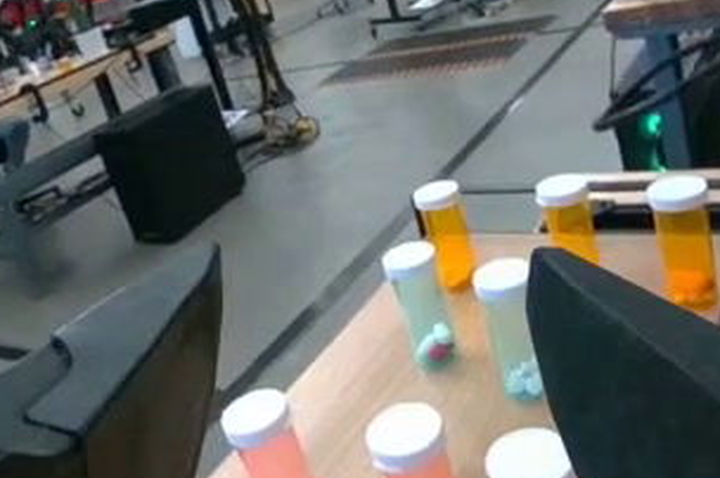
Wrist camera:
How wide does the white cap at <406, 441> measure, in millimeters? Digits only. 26
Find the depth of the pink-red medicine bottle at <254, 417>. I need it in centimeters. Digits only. 28.8
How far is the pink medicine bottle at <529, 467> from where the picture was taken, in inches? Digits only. 9.1
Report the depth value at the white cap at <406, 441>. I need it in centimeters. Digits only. 25.5
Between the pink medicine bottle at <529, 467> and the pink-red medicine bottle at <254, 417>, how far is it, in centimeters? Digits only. 10.5
